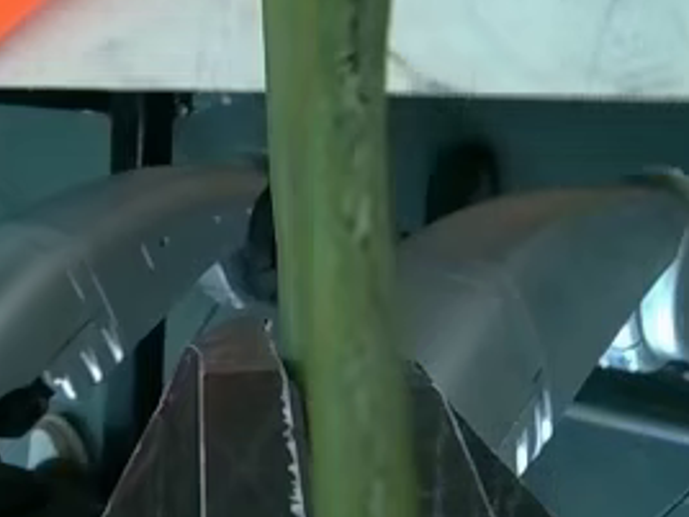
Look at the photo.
What distance separates the spot at (687,45) from the camera? Roughly is fine. Don't use digits.
Sixteen centimetres.
Depth to the spot at (582,73), please. Roughly is fine. Don't use digits.
Seventeen centimetres.
Depth of the spot at (134,21) from the viewer? Roughly is fine. Don't use digits.
Twenty-one centimetres.
90 centimetres — is the spot at (546,356) closer than that to the camera?
Yes.
